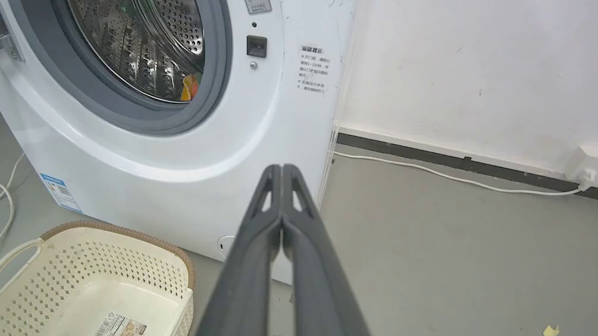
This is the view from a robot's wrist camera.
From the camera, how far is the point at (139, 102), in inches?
~19.4 inches
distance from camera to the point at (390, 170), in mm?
~913 millimetres
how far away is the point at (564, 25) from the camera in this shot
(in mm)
~655 millimetres
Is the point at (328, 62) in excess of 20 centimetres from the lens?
Yes
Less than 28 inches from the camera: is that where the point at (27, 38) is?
Yes
